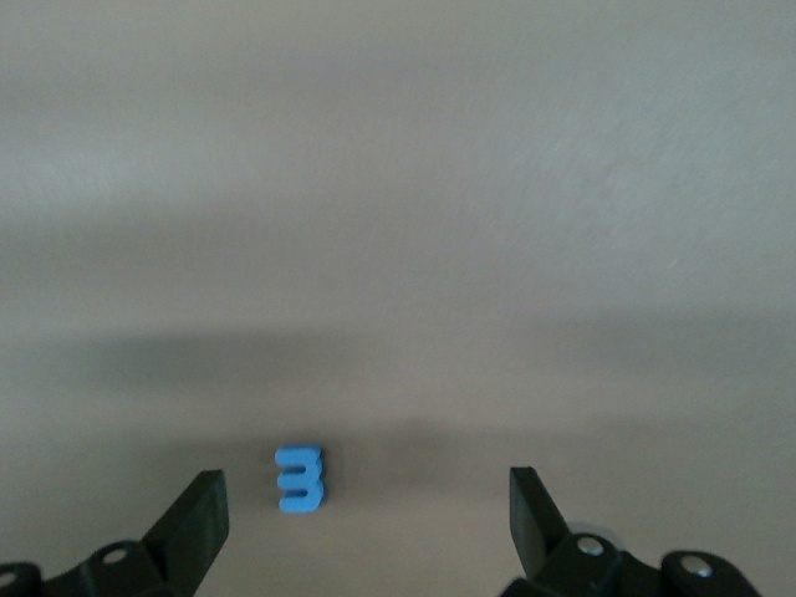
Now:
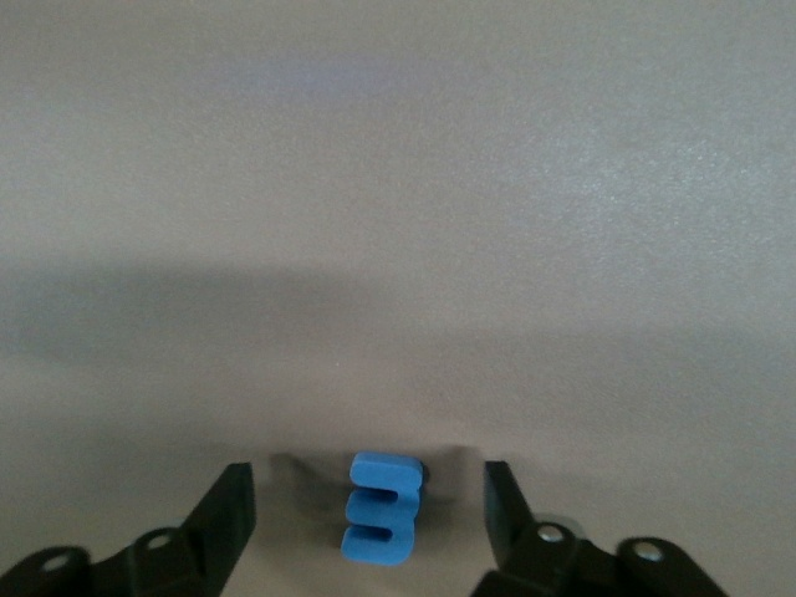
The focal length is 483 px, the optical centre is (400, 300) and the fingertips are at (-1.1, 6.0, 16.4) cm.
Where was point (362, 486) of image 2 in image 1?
[284, 465]
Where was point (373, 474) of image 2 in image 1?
[290, 457]
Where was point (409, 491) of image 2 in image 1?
[313, 465]
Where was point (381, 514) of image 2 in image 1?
[298, 481]
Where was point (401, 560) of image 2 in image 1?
[314, 507]
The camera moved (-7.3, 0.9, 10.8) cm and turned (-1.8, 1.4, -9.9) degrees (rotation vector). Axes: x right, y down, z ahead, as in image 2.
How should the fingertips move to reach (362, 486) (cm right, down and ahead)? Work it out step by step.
In image 1: (284, 465)
Lens distortion: small
Corrected for the turn = (284, 465) rotated by (1.8, -1.4, 9.9) degrees = (247, 426)
Shift in x = 247 - 362 = -115 px
Pixels from centre = 247 - 400 = -153 px
Depth = (focal length · move right - pixels from centre · move ahead) / shift = (483 · (-7.3) - (-153) · 10.8) / (-115) = (-3525.9 - (-1652.4)) / (-115) = -1873.5 / (-115) = 16.3 cm
Right of the camera = (x - centre x) · depth / focal length = (362 - 400) · 16.3 / 483 = -1.3 cm
Down from the camera = (y - centre y) · depth / focal length = (486 - 300) · 16.3 / 483 = 6.3 cm
Offset = (right, down, depth) - fingertips = (-1.3, 6.3, 16.3) - (-1.1, 6.0, 16.4) = (-0.2, 0.3, -0.1) cm
Would closing now pinch that exact spot? yes
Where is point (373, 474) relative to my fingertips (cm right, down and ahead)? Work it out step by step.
In image 1: (290, 457)
Lens distortion: small
Corrected for the turn = (290, 457) rotated by (1.8, -1.4, 9.9) degrees = (255, 419)
Shift in x = 255 - 373 = -118 px
Pixels from centre = 255 - 400 = -145 px
Depth = (focal length · move right - pixels from centre · move ahead) / shift = (483 · (-7.3) - (-145) · 10.8) / (-118) = (-3525.9 - (-1566)) / (-118) = -1959.9 / (-118) = 16.6 cm
Right of the camera = (x - centre x) · depth / focal length = (373 - 400) · 16.6 / 483 = -0.9 cm
Down from the camera = (y - centre y) · depth / focal length = (474 - 300) · 16.6 / 483 = 6.0 cm
Offset = (right, down, depth) - fingertips = (-0.9, 6.0, 16.6) - (-1.1, 6.0, 16.4) = (0.2, 0.0, 0.2) cm
Would closing now pinch that exact spot? yes
